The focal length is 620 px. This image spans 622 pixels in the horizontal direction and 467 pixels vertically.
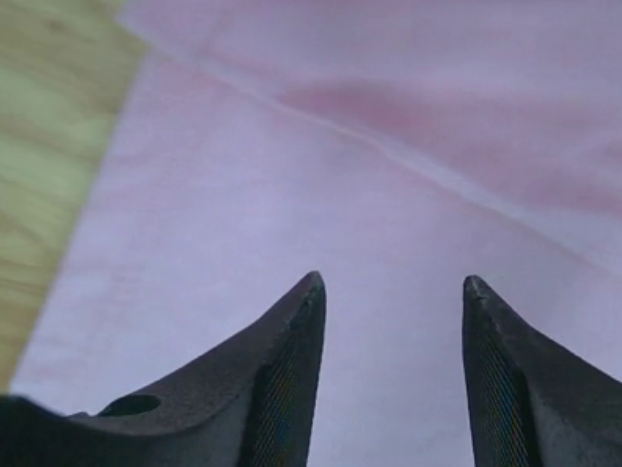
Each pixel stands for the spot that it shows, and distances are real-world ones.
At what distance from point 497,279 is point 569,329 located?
3.8 cm

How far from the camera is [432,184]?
197 mm

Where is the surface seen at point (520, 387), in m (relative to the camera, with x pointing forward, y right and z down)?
(0.081, 0.028, 0.021)

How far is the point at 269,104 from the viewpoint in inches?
7.36

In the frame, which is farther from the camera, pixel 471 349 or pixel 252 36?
pixel 252 36

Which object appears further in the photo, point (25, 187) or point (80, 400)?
point (80, 400)

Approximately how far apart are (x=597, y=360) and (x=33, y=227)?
207 millimetres

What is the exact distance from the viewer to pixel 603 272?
21.0 centimetres

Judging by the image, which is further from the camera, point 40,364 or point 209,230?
point 40,364

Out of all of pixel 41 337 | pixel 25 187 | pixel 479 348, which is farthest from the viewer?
pixel 41 337

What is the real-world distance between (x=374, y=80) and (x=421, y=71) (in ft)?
0.05

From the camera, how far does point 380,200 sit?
20.0 cm

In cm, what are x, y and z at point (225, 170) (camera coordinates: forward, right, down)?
(19.7, -2.6, -2.0)

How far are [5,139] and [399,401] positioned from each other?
163mm

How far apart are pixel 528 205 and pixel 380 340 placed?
2.87 inches

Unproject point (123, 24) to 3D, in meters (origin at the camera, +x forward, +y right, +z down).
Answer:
(0.178, -0.052, -0.059)

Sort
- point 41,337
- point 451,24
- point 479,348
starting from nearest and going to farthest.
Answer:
point 479,348
point 451,24
point 41,337

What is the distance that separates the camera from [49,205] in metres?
0.20

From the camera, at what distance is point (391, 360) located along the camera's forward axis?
0.756ft

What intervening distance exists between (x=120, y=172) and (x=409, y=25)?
9.9 centimetres

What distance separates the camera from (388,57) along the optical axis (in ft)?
0.59

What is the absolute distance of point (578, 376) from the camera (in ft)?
0.28

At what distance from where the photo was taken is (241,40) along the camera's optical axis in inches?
7.03
